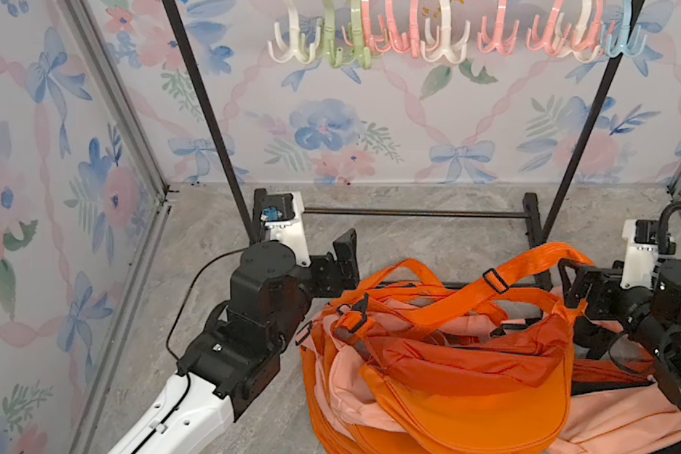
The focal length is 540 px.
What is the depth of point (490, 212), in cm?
118.9
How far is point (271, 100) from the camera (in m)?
1.103
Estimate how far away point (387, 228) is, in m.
1.167
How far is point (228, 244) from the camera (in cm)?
113.7
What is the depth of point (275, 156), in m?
1.208
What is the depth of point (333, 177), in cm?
125.9
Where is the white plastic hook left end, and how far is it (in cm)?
(300, 46), 73.5 cm
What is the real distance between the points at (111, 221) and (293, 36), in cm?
60.0
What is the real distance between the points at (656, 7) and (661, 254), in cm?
52.6
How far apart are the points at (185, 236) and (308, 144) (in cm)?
32.8
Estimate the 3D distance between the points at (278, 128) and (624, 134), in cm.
73.9
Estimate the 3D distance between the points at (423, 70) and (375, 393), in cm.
62.8
